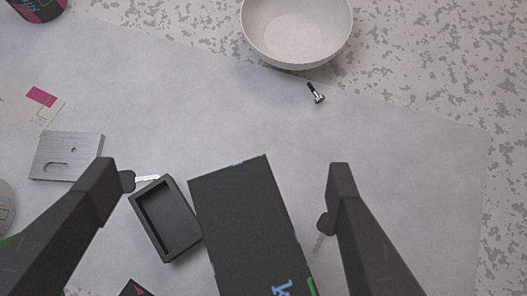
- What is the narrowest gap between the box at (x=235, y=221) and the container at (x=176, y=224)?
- 2.5 cm.
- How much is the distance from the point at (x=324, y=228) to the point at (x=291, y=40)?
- 25.0 cm.
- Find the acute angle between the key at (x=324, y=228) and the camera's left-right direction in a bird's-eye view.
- 59 deg.
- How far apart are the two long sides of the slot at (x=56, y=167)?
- 1.3 cm.
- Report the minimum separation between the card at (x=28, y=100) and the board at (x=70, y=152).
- 0.5 cm.
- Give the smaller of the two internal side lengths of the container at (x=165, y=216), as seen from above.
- 3.7 cm.
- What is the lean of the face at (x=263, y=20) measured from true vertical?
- 60 deg.
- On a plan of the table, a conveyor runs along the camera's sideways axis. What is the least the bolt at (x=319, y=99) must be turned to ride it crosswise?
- 31 deg.
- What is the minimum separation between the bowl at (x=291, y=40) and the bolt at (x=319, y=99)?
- 1.6 cm.
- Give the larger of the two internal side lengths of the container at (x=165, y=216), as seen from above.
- 6.9 cm.
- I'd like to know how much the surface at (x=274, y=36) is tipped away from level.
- 0 deg.
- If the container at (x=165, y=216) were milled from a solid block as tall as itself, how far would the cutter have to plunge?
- 1.8 cm.
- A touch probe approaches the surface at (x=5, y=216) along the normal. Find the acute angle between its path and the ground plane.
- 0 deg.
